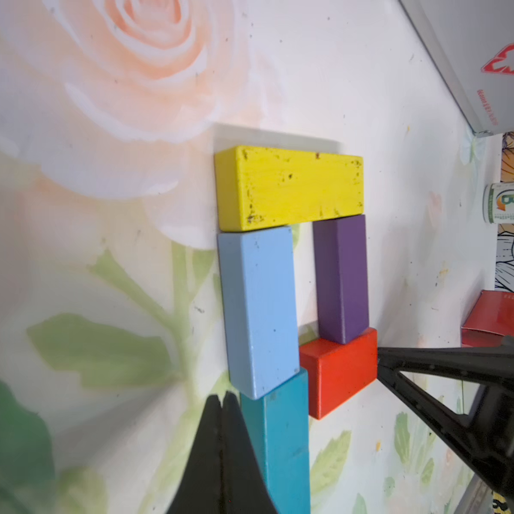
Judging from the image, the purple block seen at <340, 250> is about 6.3 cm long.
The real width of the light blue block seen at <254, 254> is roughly 3.1 cm.
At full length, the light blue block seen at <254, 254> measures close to 6.2 cm.
